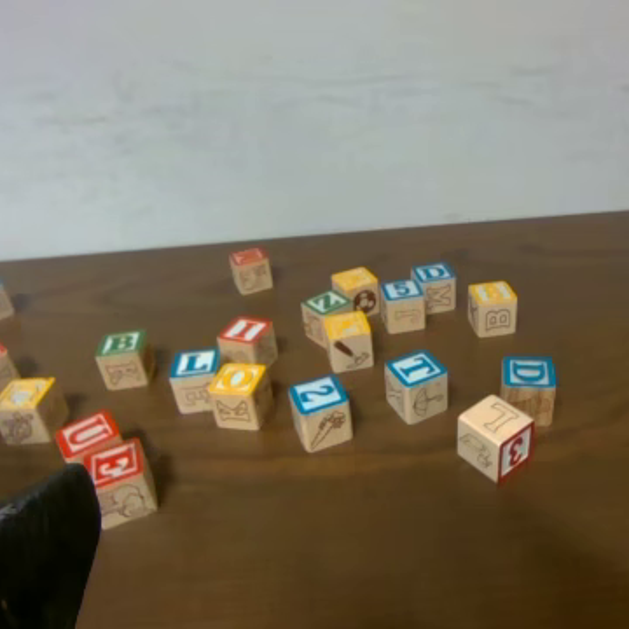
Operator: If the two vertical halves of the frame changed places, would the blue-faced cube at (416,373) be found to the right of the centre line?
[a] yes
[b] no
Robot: [b]
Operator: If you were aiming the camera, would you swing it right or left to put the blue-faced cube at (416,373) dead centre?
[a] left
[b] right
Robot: [b]
